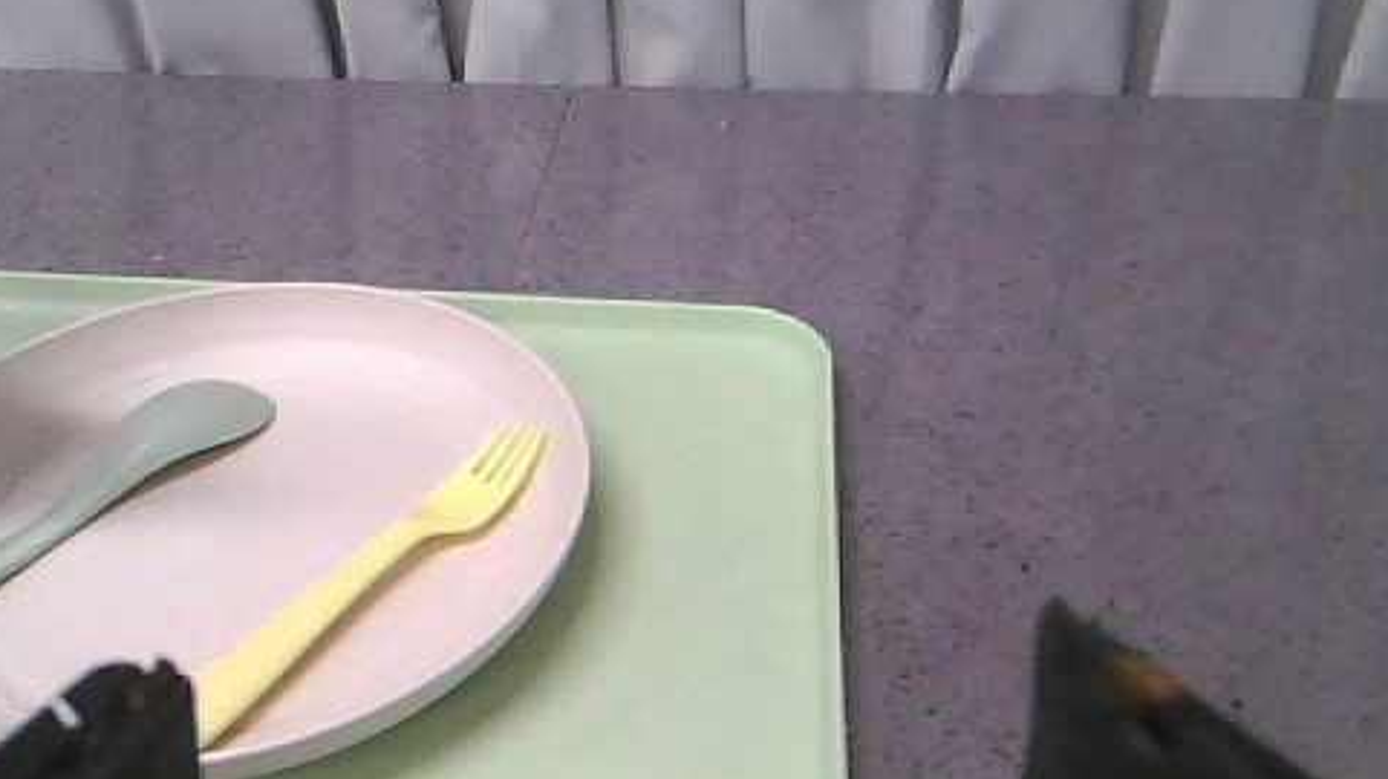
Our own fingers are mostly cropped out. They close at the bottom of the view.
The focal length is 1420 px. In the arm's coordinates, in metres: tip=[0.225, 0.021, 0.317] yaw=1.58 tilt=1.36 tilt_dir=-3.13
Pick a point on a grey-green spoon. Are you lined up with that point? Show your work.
Grey-green spoon: at (200, 414)
Spot straight below the gripper: below the picture
Error right in the picture ≈ -0.138 m
Error up in the picture ≈ 0.310 m
Picture right, in the arm's axes = (cos(yaw), sin(yaw)) = (cos(1.58), sin(1.58)) = (-0.009, 1.000)
Picture up, in the arm's axes = (-sin(yaw), cos(yaw)) = (-1.000, -0.009)
Move = error right * picture right + error up * picture up = -0.138 * (-0.009, 1.000) + 0.310 * (-1.000, -0.009) = (-0.309, -0.141) m
New position = tip + move = (0.225, 0.021) + (-0.309, -0.141) = (-0.084, -0.120) m
Distance to move = sqrt((-0.309)^2 + (-0.141)^2) = 0.340 m
Lined up (within 0.02 m)? 0.340 >= 0.02, so no
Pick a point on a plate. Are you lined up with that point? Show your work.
Plate: at (388, 385)
Spot straight below the gripper: below the picture
Error right in the picture ≈ -0.081 m
Error up in the picture ≈ 0.340 m
Picture right, in the arm's axes = (cos(yaw), sin(yaw)) = (cos(1.58), sin(1.58)) = (-0.009, 1.000)
Picture up, in the arm's axes = (-sin(yaw), cos(yaw)) = (-1.000, -0.009)
Move = error right * picture right + error up * picture up = -0.081 * (-0.009, 1.000) + 0.340 * (-1.000, -0.009) = (-0.339, -0.084) m
New position = tip + move = (0.225, 0.021) + (-0.339, -0.084) = (-0.114, -0.063) m
Distance to move = sqrt((-0.339)^2 + (-0.084)^2) = 0.349 m
Lined up (within 0.02 m)? 0.349 >= 0.02, so no
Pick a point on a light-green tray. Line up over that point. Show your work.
Light-green tray: at (636, 771)
Spot straight below the gripper: below the picture
Error right in the picture ≈ 0.000 m
Error up in the picture ≈ 0.173 m
Picture right, in the arm's axes = (cos(yaw), sin(yaw)) = (cos(1.58), sin(1.58)) = (-0.009, 1.000)
Picture up, in the arm's axes = (-sin(yaw), cos(yaw)) = (-1.000, -0.009)
Move = error right * picture right + error up * picture up = 0.000 * (-0.009, 1.000) + 0.173 * (-1.000, -0.009) = (-0.173, -0.002) m
New position = tip + move = (0.225, 0.021) + (-0.173, -0.002) = (0.052, 0.019) m
Distance to move = sqrt((-0.173)^2 + (-0.002)^2) = 0.173 m
Lined up before moving (within 0.02 m)? 0.173 >= 0.02, so no
